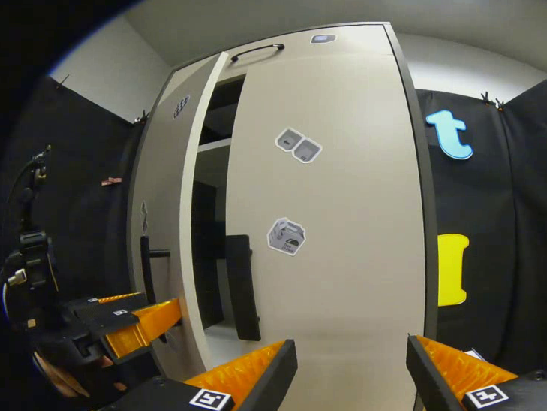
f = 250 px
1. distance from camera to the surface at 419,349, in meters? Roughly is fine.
0.09 meters
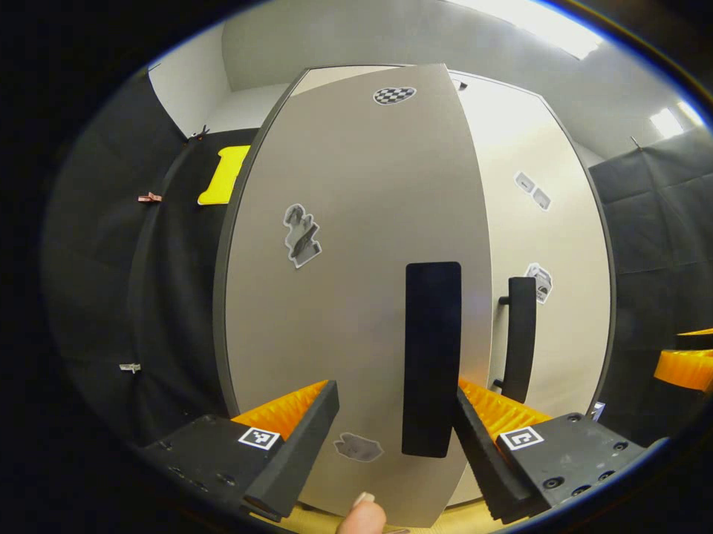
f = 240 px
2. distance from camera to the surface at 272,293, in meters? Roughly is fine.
0.20 meters
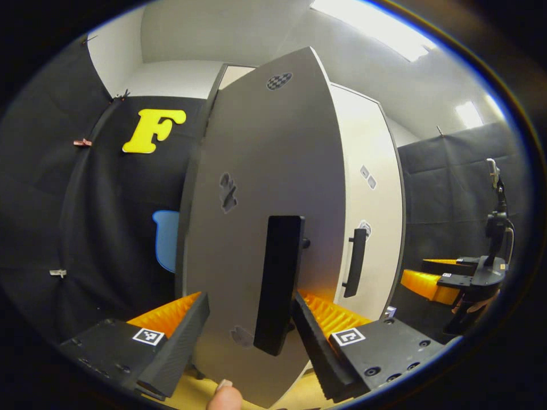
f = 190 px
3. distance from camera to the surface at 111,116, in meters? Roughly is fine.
0.57 meters
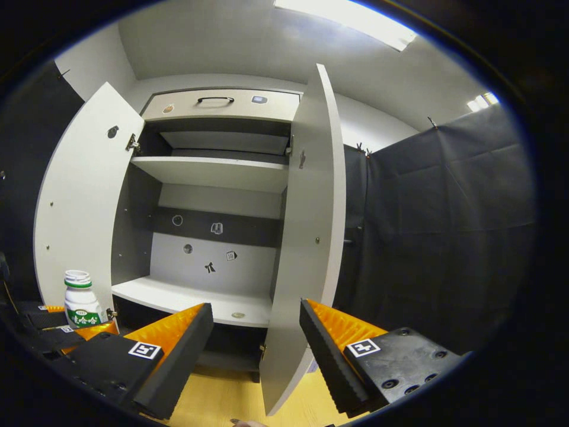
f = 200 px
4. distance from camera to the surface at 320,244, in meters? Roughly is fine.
0.21 meters
